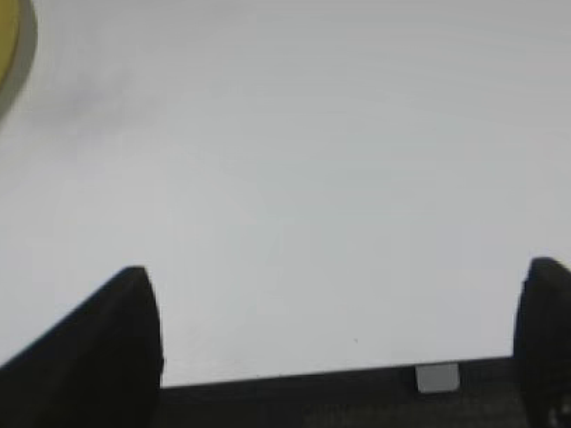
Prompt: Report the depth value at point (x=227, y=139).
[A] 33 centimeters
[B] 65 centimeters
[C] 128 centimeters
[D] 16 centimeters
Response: A

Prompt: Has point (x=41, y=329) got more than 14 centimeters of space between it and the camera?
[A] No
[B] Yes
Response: B

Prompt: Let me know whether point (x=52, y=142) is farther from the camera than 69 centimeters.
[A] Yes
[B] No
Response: B

